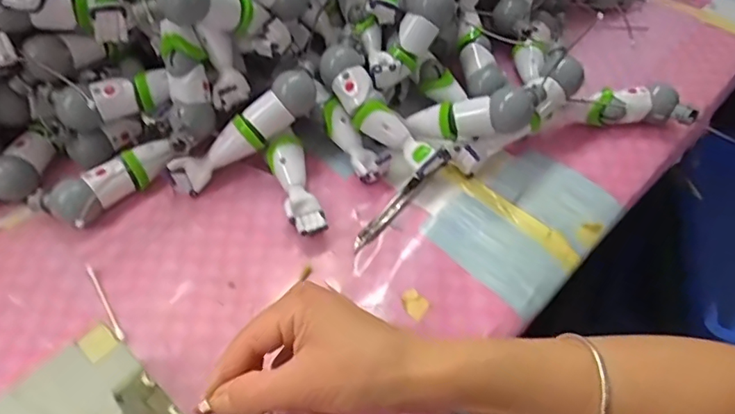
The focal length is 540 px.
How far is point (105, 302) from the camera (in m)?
0.385
